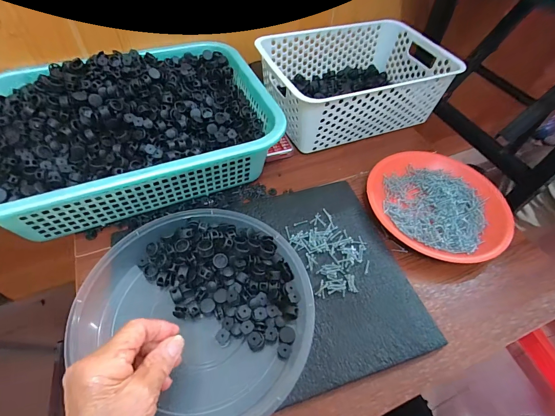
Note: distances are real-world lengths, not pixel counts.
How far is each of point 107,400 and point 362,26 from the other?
26.20 inches

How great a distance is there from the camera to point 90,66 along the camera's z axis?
43.0 cm

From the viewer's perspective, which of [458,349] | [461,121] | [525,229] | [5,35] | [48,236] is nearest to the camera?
[458,349]

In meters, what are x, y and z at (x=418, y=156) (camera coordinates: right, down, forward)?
(0.225, -0.083, 0.489)

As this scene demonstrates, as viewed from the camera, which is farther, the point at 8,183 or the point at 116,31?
the point at 116,31

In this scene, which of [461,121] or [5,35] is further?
[461,121]

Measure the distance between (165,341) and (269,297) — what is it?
0.120m

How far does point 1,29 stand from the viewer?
0.433m

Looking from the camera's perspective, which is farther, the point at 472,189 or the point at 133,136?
the point at 472,189

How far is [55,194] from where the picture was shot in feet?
1.072

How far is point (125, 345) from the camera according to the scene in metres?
0.221

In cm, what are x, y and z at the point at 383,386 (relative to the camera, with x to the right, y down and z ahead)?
(11.1, 18.7, 32.0)

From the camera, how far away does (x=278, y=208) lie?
43.7 centimetres

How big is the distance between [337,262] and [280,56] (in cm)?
39.3

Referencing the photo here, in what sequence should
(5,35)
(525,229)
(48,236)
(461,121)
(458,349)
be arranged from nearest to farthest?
(458,349)
(48,236)
(5,35)
(461,121)
(525,229)

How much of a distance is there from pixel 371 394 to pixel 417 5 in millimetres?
699

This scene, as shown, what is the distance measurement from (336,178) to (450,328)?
25.5cm

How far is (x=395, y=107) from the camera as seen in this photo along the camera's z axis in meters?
0.499

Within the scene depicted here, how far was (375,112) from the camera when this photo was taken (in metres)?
0.492

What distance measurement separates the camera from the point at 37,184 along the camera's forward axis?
0.375m

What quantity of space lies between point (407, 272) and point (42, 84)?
1.792ft

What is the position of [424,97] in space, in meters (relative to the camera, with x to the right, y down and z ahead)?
(0.241, -0.182, 0.504)

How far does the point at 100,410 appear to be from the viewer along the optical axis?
196 mm
